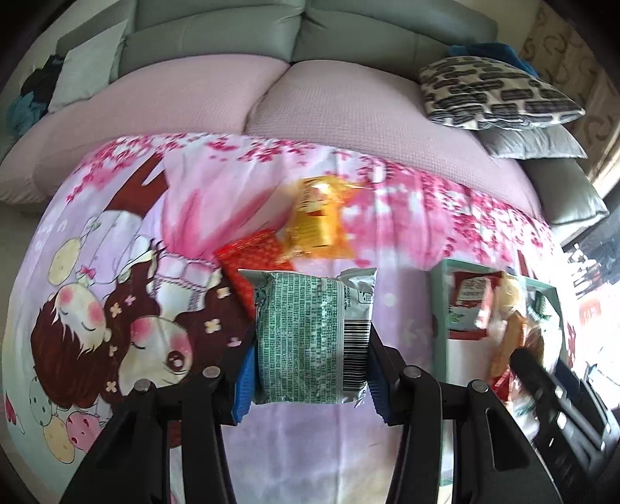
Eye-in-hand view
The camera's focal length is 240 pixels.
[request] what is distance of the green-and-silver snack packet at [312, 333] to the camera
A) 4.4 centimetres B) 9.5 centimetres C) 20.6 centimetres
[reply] B
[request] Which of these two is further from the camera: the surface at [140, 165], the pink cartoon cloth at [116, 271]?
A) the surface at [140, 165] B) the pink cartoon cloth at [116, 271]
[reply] A
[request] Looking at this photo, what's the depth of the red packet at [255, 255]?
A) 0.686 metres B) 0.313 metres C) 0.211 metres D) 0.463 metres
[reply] C
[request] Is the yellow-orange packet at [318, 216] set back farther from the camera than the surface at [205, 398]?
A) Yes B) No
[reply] A
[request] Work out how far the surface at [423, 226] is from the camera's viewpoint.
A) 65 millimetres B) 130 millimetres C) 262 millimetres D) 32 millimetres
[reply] C
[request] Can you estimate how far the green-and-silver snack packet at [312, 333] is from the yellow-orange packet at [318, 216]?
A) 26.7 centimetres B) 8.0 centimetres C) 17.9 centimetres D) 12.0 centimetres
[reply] D
